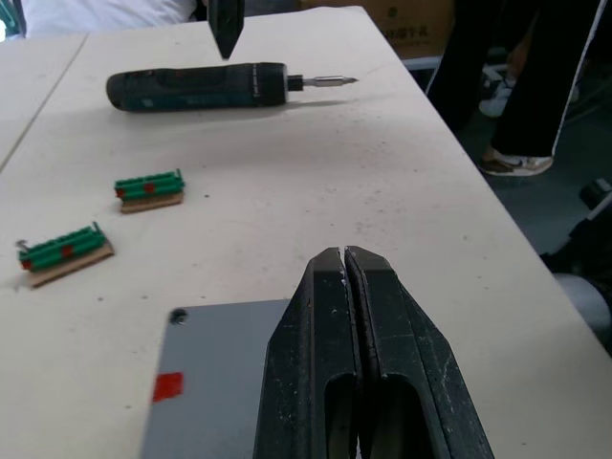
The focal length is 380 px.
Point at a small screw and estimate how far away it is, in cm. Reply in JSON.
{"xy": [179, 315], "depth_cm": 15.5}
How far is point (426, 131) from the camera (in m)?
0.317
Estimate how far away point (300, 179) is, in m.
0.283
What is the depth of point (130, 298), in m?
0.219
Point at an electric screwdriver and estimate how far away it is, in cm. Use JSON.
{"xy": [262, 83], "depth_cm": 33.7}
